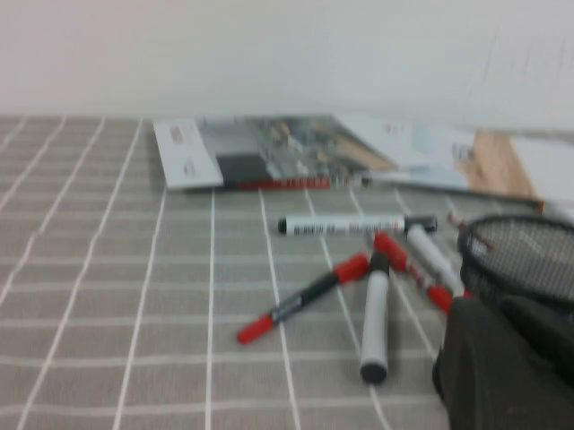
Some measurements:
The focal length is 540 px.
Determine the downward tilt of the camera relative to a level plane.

~28°

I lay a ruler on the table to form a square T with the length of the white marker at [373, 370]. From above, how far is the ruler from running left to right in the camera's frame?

~8°

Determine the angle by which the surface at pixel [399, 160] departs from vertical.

~89°

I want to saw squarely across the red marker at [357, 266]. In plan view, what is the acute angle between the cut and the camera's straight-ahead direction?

~46°

